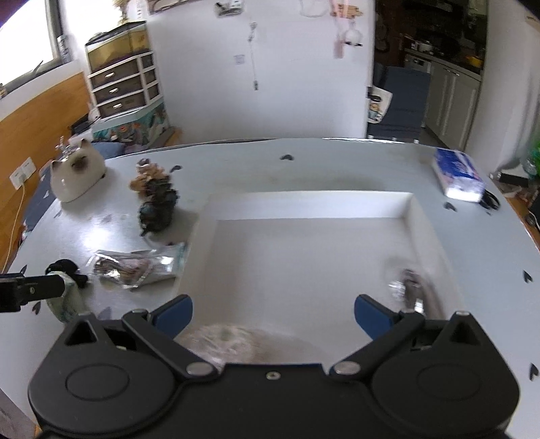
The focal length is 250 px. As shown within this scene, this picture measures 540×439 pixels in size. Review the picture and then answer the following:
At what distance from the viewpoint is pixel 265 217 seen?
15.52 inches

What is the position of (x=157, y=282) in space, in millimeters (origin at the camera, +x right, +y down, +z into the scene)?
(-168, 68, 327)

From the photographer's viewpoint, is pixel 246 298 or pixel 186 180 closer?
pixel 246 298

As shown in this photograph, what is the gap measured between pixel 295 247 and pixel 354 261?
8.5 centimetres

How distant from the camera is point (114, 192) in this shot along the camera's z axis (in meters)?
0.499

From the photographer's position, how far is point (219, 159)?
0.546 m

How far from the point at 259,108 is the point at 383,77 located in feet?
2.391

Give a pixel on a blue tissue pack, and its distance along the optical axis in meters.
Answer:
(457, 177), 0.375 meters

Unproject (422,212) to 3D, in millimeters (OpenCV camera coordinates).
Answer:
(213, -32, 320)

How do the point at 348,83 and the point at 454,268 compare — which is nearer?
the point at 454,268

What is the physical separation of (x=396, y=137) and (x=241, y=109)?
0.957m

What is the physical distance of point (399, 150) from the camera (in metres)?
0.537

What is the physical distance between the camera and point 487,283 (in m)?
0.274

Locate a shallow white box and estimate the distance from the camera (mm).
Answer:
(304, 206), 377 mm

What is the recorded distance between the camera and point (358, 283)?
0.998ft

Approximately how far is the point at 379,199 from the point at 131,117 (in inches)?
46.67

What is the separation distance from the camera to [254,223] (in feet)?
1.280

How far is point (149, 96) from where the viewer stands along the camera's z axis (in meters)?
1.037

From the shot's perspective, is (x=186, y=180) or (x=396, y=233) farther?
(x=186, y=180)
